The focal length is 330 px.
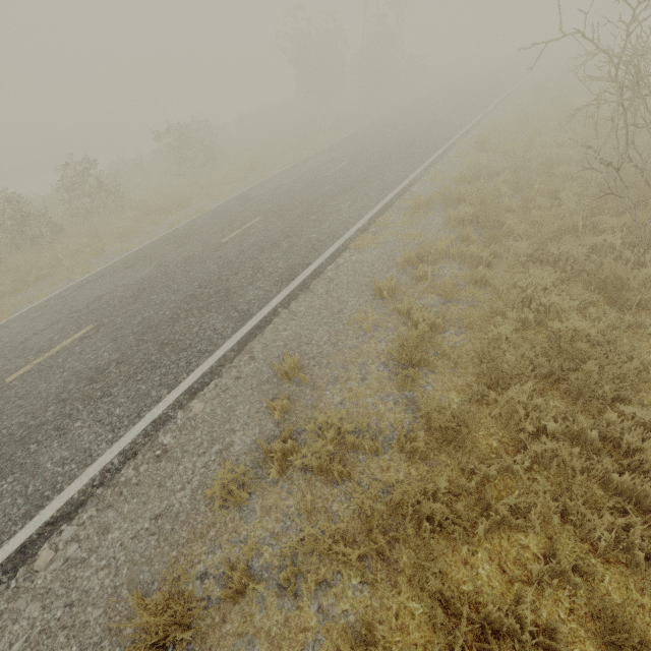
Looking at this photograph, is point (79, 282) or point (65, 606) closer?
point (65, 606)

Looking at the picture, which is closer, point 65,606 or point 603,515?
point 603,515

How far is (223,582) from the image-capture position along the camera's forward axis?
329 centimetres

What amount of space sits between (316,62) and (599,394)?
3359cm

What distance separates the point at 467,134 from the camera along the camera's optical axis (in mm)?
14617

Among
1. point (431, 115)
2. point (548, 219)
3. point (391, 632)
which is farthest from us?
point (431, 115)

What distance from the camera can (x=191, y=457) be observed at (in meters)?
4.49

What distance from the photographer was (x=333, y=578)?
3.17 metres

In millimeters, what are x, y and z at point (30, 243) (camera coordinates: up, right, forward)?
(3455, -12468, 13734)

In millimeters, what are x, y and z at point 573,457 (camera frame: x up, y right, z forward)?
(-1400, 2632, 3459)

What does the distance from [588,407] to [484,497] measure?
1972 mm

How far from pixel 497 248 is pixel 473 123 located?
41.0 feet

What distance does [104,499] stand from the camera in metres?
4.25

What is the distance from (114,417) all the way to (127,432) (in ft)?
1.55

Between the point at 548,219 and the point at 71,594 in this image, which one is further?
the point at 548,219

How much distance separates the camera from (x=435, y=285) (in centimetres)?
643

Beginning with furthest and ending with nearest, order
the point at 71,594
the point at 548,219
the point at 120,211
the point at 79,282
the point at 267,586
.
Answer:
the point at 120,211 → the point at 79,282 → the point at 548,219 → the point at 71,594 → the point at 267,586

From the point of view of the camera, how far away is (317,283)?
7.32 metres

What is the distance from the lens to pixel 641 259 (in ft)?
18.8

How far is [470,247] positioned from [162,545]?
698cm
